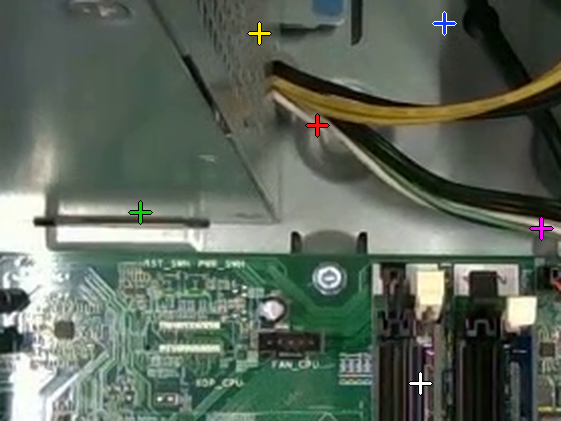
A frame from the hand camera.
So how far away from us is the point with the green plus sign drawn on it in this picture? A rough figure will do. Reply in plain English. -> The distance between the lens and the point with the green plus sign drawn on it is 8 inches.
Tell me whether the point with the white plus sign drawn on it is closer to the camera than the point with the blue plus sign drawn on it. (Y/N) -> Y
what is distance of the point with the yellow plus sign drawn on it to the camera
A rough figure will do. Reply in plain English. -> The point with the yellow plus sign drawn on it is at a depth of 7 inches.
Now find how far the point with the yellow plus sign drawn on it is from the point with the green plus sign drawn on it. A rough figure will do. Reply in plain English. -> Measured in 3D, the distance from the point with the green plus sign drawn on it to the point with the yellow plus sign drawn on it is 2 inches.
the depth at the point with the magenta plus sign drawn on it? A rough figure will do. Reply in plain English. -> The distance from the camera to the point with the magenta plus sign drawn on it is 8 inches.
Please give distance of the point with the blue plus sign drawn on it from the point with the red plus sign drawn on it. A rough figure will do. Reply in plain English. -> Going straight from the point with the blue plus sign drawn on it to the point with the red plus sign drawn on it covers 2 inches.
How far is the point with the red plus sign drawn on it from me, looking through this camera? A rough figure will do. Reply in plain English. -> The range from the camera to the point with the red plus sign drawn on it is 8 inches.
